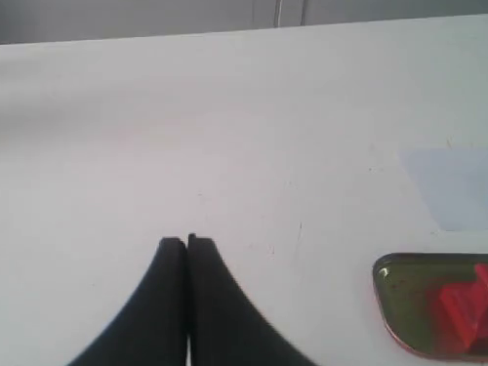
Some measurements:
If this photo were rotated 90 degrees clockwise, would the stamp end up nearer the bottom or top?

bottom

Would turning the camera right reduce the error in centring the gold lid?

yes

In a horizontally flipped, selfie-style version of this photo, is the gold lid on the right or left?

left

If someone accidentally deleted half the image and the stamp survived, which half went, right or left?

left

